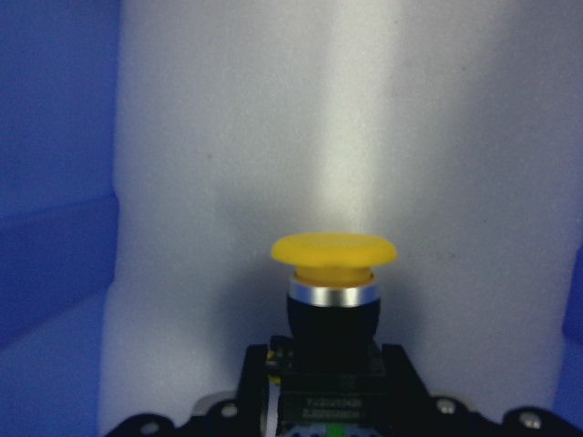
Input: So how far away from us is the yellow-capped button at pixel column 332, row 272 in this picture?
Output: Approx. 0.134 meters
Input: Tell me how far into the scene the spot at column 117, row 310 sits, measured from the camera.
Output: Approx. 0.161 meters
Input: Compute the depth of the spot at column 543, row 283 in camera coordinates.
Output: Approx. 0.159 meters
Input: Distance of the spot at column 297, row 161 from the lens?
Output: Approx. 0.154 meters
Input: Work out how far the yellow-capped button at pixel column 332, row 272 is from the spot at column 223, row 229.
Output: Approx. 0.047 meters
Input: From the camera, how far is the spot at column 301, row 88?
Output: Approx. 0.151 meters
Input: What's the as-the-crow-flies distance from the spot at column 538, row 306 to the spot at column 297, row 161?
Output: Approx. 0.106 meters
Input: How far away from the viewer does the spot at column 538, row 306 sit?
Output: Approx. 0.160 meters
